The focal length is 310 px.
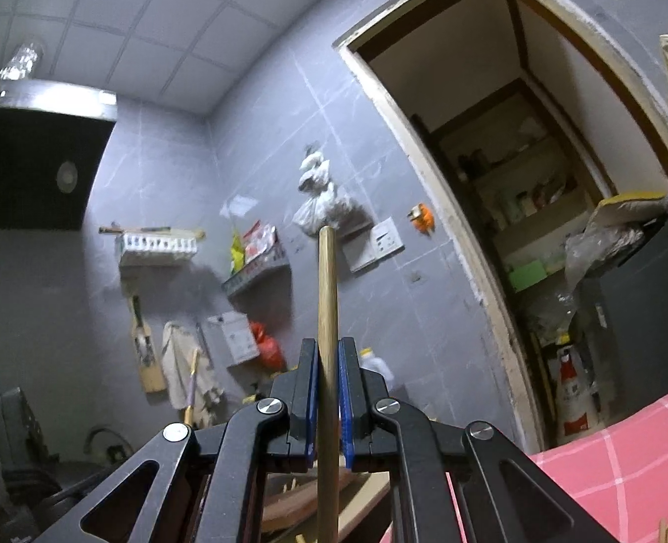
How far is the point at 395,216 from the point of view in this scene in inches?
31.31

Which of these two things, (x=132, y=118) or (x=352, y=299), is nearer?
(x=352, y=299)

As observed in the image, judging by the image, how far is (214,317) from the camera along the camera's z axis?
37.72 inches

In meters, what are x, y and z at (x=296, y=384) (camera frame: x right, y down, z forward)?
(-0.012, 0.036, 0.093)

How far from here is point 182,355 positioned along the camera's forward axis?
78.5 centimetres

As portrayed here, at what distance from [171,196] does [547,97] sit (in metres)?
2.162

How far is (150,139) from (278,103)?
0.573 meters

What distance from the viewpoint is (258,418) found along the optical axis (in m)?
0.074

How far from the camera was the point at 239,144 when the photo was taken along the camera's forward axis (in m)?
1.193

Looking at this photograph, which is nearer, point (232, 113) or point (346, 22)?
point (346, 22)

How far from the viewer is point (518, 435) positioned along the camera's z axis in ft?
1.934

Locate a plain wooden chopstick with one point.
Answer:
[327,284]

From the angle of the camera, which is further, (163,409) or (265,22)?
(265,22)

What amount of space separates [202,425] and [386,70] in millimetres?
1830

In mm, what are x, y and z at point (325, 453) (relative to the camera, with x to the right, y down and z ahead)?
(-3, 64, 93)

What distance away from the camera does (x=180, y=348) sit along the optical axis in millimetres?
794

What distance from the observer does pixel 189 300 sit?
92.2cm

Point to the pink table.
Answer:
[623, 457]

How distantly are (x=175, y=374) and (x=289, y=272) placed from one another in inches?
19.51
